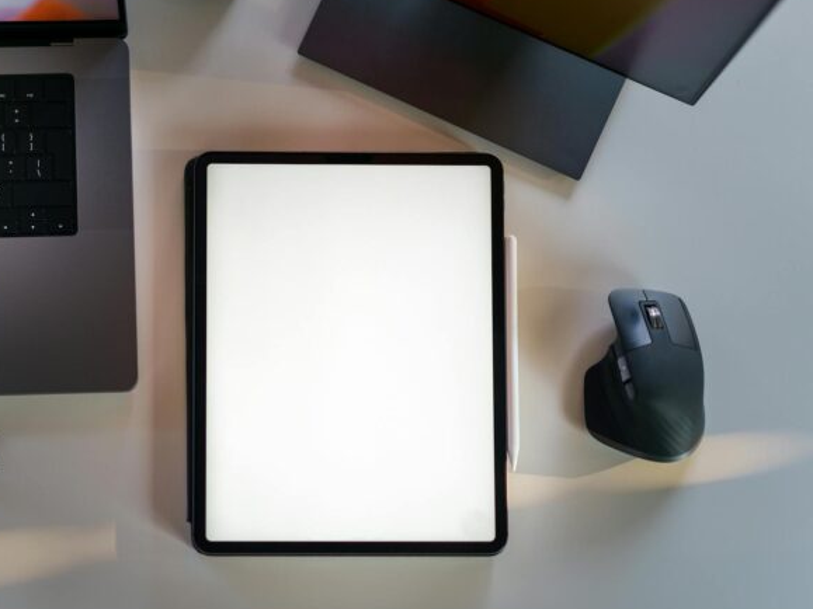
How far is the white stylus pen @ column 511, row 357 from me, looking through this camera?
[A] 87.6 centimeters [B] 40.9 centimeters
[A] 87.6 centimeters
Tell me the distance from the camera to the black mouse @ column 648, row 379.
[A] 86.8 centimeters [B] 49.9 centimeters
[A] 86.8 centimeters
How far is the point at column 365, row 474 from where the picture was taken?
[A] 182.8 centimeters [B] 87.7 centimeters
[B] 87.7 centimeters
